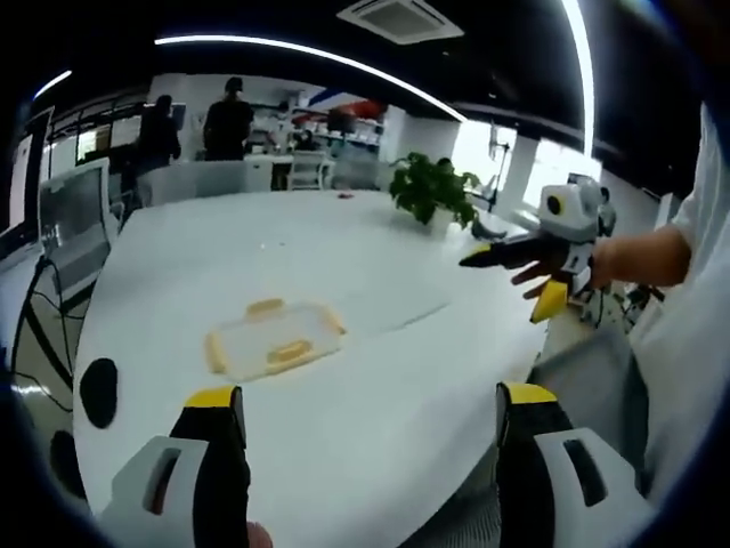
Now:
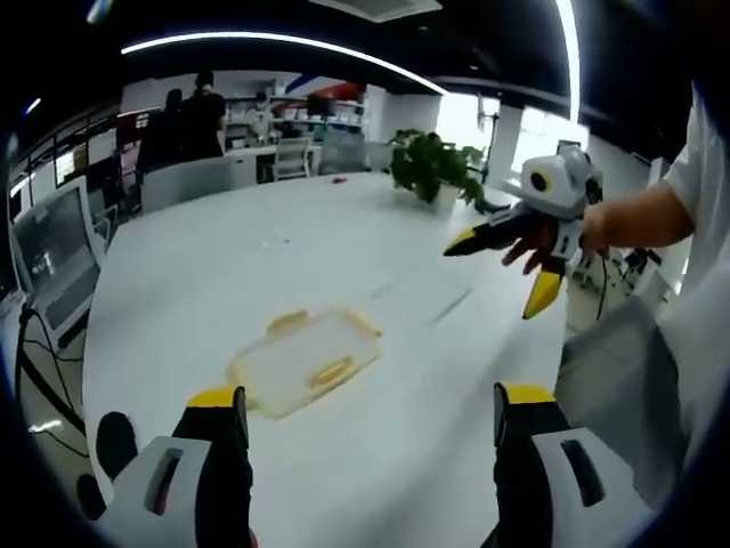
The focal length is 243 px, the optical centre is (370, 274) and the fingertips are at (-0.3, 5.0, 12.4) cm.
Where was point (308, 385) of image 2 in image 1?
[269, 359]
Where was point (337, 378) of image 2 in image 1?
[296, 358]
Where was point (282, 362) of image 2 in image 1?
[253, 340]
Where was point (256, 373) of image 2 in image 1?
[229, 345]
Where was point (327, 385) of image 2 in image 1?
[287, 363]
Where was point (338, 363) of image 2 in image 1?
[298, 343]
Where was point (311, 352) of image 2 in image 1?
[280, 335]
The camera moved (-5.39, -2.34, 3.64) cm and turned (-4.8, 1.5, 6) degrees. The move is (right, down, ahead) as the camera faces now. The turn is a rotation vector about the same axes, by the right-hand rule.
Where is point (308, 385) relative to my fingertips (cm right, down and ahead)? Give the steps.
Same point in image 1: (269, 359)
Lens distortion: large, but it mostly cancels out here
With the camera's turn undone = (269, 359) rotated by (4.8, -1.5, -6) degrees = (273, 348)
Disparity in y = 348 - 385 = -37 px
Pixels from centre = 348 - 274 = 74 px
Depth = (focal length × move down - pixels from centre × move ahead) / disparity = (243 × (-2.34) - 74 × 3.64) / (-37) = (-568.62 - 269.36) / (-37) = -837.98 / (-37) = 22.6 cm
Right of the camera ≈ -6.4 cm
Down from the camera ≈ 11.4 cm
From the fingertips = (right, down, depth) - fingertips = (-6.4, 11.4, 22.6) - (-0.3, 5.0, 12.4) = (-6.1, 6.4, 10.2) cm
Between the fingers? no
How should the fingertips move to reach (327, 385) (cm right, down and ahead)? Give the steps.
Same point in image 1: (287, 363)
Lens distortion: too large to triangulate
Depth ≈ 24.5 cm
Right of the camera ≈ -4.7 cm
Down from the camera ≈ 12.2 cm
From the fingertips = (right, down, depth) - fingertips = (-4.7, 12.2, 24.5) - (-0.3, 5.0, 12.4) = (-4.4, 7.2, 12.1) cm
Between the fingers? no
